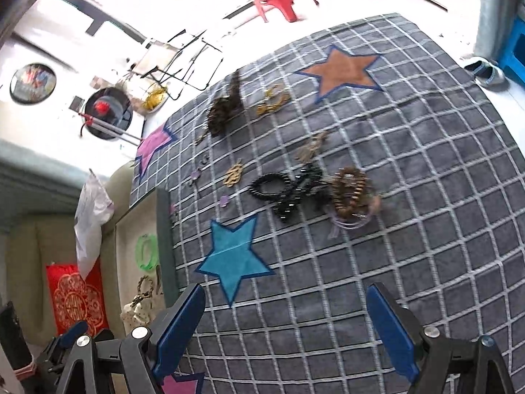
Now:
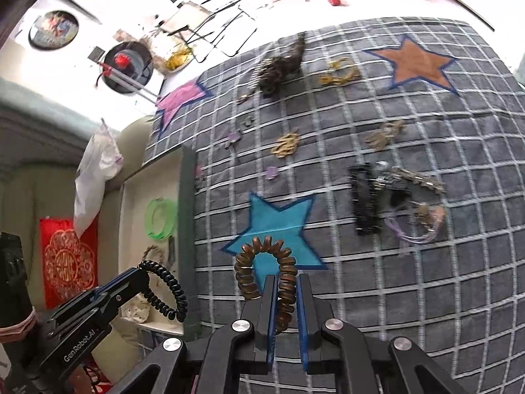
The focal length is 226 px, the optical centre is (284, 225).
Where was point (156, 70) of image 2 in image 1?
[135, 112]
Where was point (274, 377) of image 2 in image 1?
[250, 374]
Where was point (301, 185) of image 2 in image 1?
[247, 207]
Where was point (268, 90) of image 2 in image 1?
[215, 130]
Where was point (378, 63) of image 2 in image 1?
[306, 81]
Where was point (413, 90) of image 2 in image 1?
[337, 98]
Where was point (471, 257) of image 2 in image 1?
[407, 242]
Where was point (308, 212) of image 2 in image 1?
[254, 229]
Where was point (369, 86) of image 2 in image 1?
[297, 106]
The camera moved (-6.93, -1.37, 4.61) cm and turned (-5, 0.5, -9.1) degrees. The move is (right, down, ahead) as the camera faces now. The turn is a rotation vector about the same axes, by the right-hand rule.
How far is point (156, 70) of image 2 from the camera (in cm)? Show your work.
In image 1: (135, 112)
Lens distortion: too large to triangulate
Estimated depth ≈ 148.3 cm
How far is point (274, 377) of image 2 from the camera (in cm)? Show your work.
In image 1: (250, 374)
Lens distortion: too large to triangulate
Estimated depth ≈ 23.6 cm
